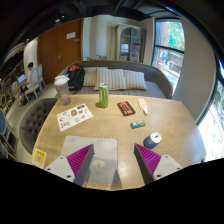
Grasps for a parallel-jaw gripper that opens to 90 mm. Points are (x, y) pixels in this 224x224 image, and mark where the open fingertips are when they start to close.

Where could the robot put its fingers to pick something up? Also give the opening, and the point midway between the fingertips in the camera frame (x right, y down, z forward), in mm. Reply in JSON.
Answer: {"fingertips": [[138, 119], [138, 131]], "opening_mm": 86, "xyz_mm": [148, 73, 466]}

